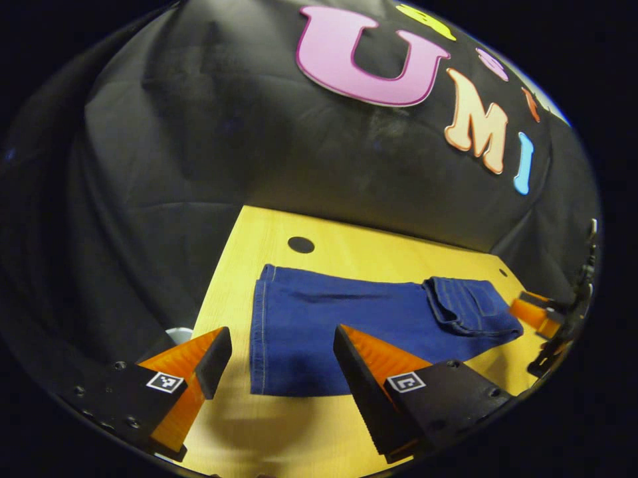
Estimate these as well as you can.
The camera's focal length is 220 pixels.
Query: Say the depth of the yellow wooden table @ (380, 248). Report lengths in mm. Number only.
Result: 515
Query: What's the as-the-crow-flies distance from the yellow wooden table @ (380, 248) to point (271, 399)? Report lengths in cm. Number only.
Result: 43.9
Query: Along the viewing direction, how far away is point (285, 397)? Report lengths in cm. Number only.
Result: 16.4
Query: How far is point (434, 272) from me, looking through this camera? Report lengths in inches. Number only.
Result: 20.1
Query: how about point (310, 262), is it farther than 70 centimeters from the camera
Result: No
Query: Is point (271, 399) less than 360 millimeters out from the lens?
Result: Yes
